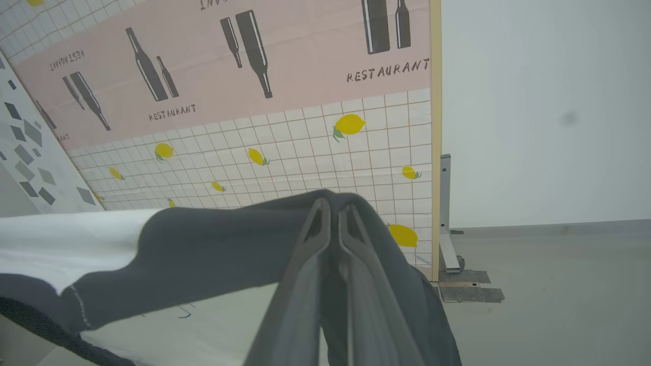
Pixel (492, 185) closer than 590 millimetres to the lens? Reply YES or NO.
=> NO
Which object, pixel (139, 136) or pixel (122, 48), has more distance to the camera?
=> Pixel (139, 136)
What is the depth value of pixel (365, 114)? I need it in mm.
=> 590 millimetres
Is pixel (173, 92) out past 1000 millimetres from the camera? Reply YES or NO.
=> NO
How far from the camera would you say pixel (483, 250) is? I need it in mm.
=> 861 millimetres
